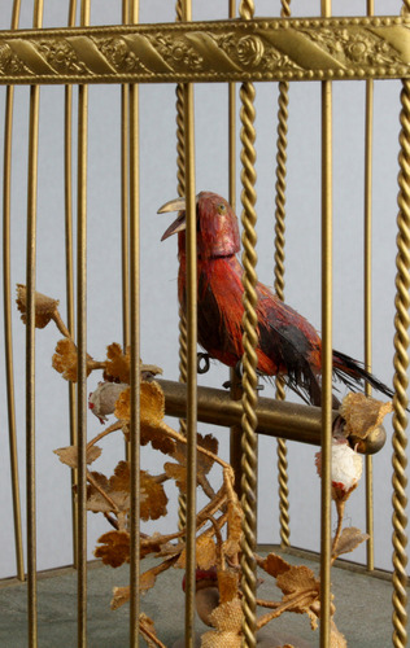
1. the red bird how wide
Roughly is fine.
approx. 1 inch
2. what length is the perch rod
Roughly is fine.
approx. 3 inches
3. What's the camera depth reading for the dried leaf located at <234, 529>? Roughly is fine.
approx. 18 inches
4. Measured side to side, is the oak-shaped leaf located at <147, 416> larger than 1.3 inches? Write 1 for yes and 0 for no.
0
